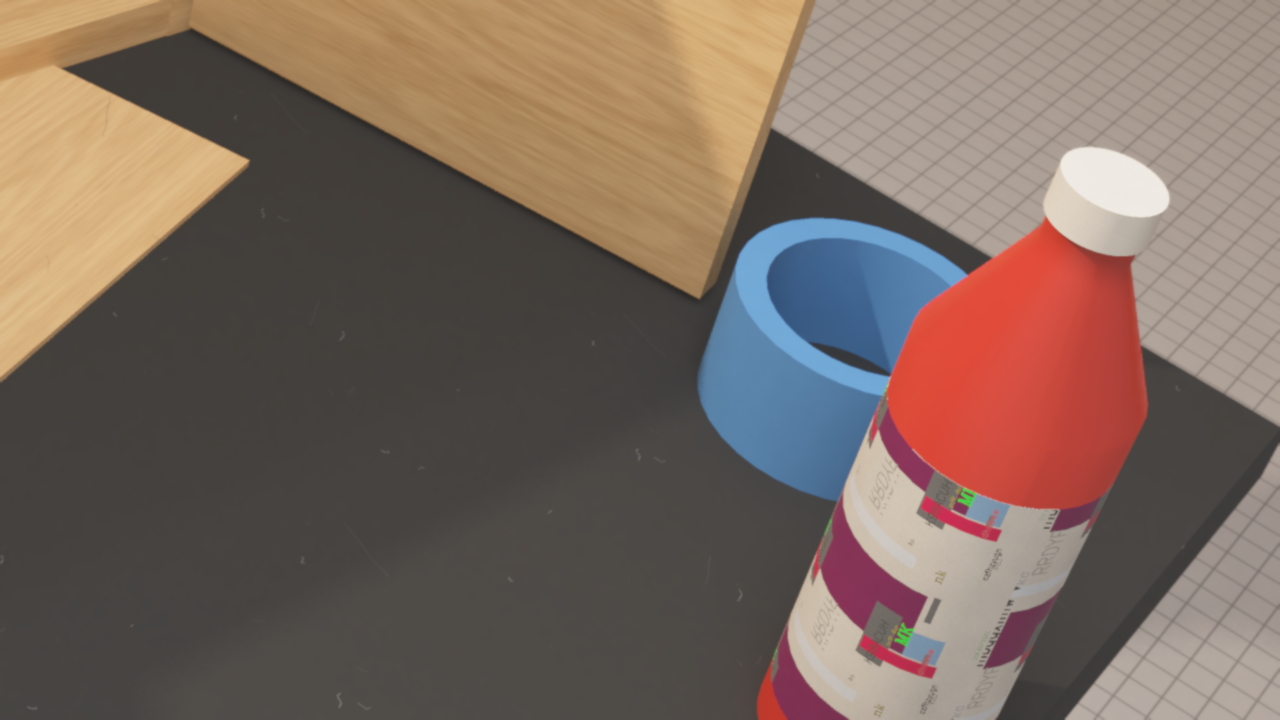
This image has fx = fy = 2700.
Which is further off, the bottle seen at [980, 469] or point [1175, 693]? Answer in a sentence. Of the bottle seen at [980, 469] and point [1175, 693], the one farther from the camera is point [1175, 693].
Quick one: depth of point [793, 336]? Answer in a sentence. Judging by eye, point [793, 336] is 35.5 inches from the camera.
In three-dimensional space, how far apart are point [793, 336] and the bottle seen at [980, 469]? Answer in a sentence. The vector from point [793, 336] to the bottle seen at [980, 469] has a length of 7.2 inches.
